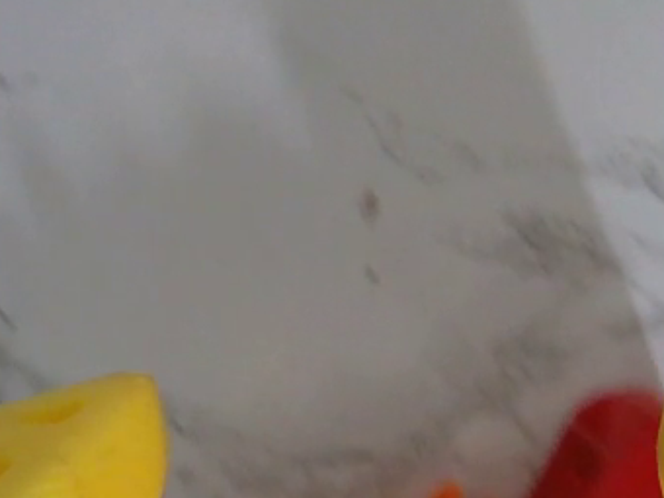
Question: depth from camera for point (387, 202)
In inches, please. Return JSON.
Answer: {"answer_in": 7}

Question: i need the depth for point (49, 350)
In inches, please. Return JSON.
Answer: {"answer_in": 7}

Question: In this image, which is closer: point (610, 491) or point (338, 96)? Return JSON.
Answer: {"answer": "point (610, 491)"}

Question: Camera-to-point (479, 291) range, in inches? Return JSON.
Answer: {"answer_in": 7}

Question: What's the as-the-crow-flies distance from point (387, 202) to point (502, 250), in inches? Return JSON.
Answer: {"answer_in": 1}

Question: i need the depth for point (502, 250)
In inches, please. Return JSON.
Answer: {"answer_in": 7}

Question: Report the depth value at point (471, 456). In inches, please. Return JSON.
Answer: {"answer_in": 7}

